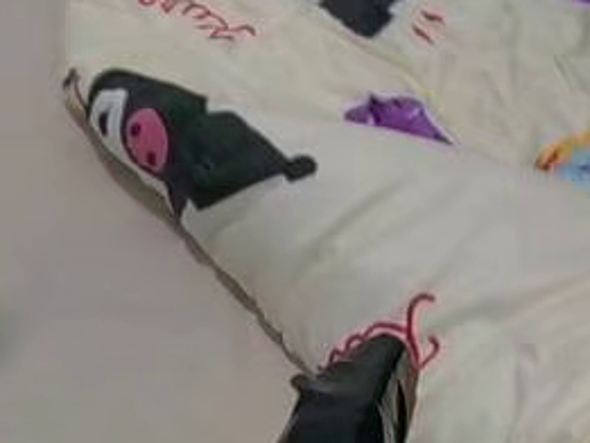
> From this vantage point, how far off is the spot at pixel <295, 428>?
~7.9 cm
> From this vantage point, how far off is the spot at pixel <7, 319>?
~55.9 cm
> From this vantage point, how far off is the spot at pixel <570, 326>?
~45.2 cm
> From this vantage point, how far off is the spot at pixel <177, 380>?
~53.0 cm
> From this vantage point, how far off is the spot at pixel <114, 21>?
~76.3 cm
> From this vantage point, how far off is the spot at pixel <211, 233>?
~57.0 cm
